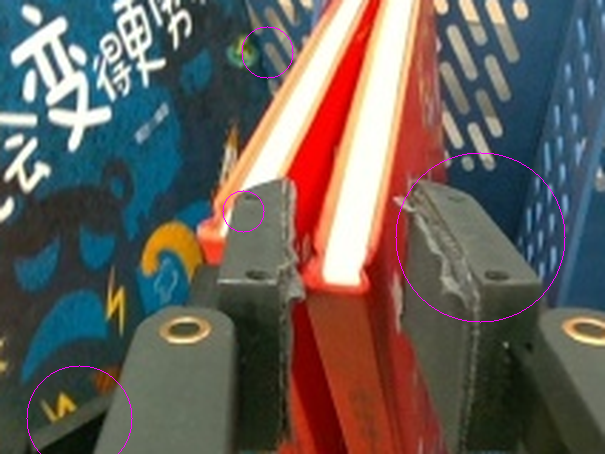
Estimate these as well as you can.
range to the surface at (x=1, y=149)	6 inches
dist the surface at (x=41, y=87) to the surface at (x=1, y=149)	1 inch
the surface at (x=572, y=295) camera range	13 inches
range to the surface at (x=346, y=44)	6 inches
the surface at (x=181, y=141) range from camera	9 inches
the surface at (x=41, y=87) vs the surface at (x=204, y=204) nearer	the surface at (x=41, y=87)
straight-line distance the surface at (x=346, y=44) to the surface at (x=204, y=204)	4 inches
